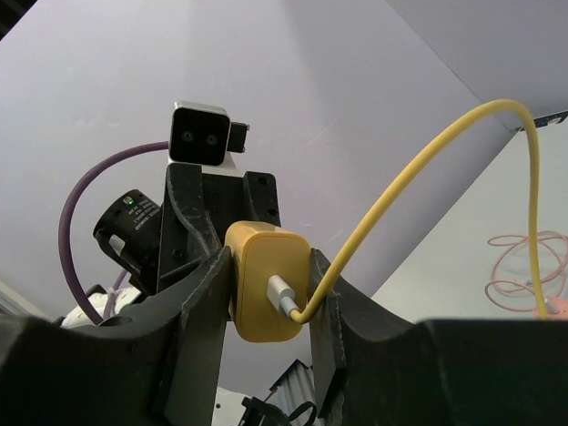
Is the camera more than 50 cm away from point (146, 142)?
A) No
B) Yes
B) Yes
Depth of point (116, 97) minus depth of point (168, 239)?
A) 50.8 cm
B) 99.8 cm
A) 50.8 cm
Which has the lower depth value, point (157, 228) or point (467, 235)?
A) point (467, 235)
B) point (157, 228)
B) point (157, 228)
